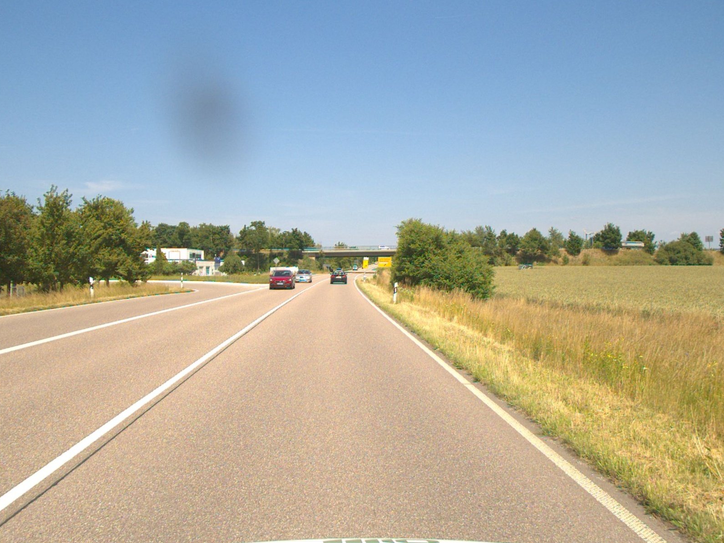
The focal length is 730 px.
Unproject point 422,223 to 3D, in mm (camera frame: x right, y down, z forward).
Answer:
(4624, -3504, 55924)

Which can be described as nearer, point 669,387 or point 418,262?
point 669,387

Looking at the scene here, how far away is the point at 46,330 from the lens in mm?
16940

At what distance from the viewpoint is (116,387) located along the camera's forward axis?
921 centimetres

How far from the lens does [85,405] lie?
8039mm

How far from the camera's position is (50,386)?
9.28m

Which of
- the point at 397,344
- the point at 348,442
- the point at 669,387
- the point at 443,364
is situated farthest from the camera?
the point at 397,344

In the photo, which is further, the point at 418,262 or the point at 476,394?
the point at 418,262

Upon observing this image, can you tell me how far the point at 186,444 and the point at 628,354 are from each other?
839 centimetres

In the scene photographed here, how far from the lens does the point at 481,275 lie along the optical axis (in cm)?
5262

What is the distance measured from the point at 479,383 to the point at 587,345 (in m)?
4.51

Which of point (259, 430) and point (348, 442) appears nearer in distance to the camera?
point (348, 442)

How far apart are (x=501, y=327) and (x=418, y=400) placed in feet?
36.3

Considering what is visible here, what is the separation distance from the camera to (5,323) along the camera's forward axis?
19042mm

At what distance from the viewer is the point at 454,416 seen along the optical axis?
775 cm

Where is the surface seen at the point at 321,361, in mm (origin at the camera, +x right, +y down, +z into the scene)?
(-676, 1429, 12162)

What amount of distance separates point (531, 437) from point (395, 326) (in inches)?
515

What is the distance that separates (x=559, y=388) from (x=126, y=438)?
5.50m

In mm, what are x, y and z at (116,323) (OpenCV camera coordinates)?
(-6529, 1329, 19313)

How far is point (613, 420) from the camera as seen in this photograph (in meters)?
7.31

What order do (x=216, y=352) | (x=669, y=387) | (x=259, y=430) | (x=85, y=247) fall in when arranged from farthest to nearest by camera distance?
(x=85, y=247), (x=216, y=352), (x=669, y=387), (x=259, y=430)

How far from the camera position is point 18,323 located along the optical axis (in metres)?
18.9

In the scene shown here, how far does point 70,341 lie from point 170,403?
7.65 m
